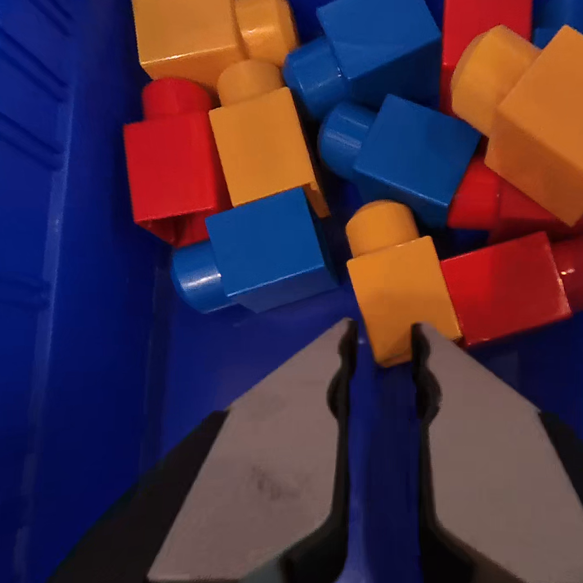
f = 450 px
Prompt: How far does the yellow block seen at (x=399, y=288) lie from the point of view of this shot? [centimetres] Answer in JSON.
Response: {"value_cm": 14.6}

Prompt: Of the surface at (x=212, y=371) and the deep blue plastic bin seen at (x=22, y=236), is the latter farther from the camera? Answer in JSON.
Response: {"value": false}

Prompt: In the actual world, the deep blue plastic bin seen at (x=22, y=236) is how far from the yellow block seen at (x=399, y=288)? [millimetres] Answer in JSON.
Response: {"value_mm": 116}

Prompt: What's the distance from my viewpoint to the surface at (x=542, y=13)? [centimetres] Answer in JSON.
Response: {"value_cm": 17.5}

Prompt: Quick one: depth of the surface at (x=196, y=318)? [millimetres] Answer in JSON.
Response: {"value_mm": 208}

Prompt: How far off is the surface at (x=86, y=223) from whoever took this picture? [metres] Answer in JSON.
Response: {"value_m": 0.184}

